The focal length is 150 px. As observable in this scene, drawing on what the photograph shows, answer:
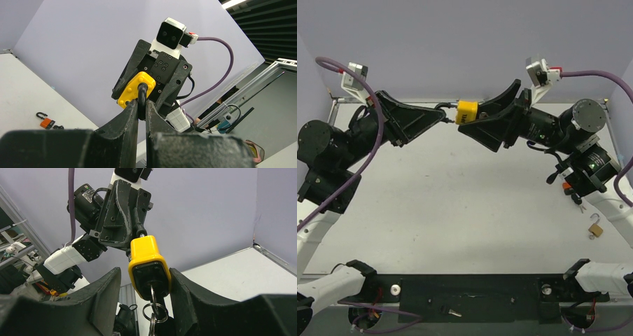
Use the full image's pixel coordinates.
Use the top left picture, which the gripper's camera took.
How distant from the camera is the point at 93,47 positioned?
80.6 centimetres

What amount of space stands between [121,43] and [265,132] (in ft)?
9.14

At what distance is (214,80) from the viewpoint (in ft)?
2.76

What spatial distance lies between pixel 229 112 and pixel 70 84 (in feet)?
2.89

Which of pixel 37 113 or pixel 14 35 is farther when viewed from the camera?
pixel 14 35

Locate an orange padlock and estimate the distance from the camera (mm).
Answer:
(46, 123), 638 mm

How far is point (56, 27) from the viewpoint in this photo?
788mm

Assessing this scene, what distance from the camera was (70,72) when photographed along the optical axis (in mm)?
850

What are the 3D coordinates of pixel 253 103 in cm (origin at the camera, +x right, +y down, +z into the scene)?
(210.6, 34.3, 299.0)

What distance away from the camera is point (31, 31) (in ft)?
2.64

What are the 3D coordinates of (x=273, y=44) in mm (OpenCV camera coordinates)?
(2406, -801, 2859)

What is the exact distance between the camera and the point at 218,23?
29.15 inches

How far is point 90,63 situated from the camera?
0.83m

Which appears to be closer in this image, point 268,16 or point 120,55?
point 120,55

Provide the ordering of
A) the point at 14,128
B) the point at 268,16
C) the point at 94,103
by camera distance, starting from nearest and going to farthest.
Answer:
the point at 14,128
the point at 94,103
the point at 268,16

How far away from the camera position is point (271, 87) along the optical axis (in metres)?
2.95

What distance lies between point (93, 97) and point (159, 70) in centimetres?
72.0

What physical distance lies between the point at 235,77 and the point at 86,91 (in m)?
0.83
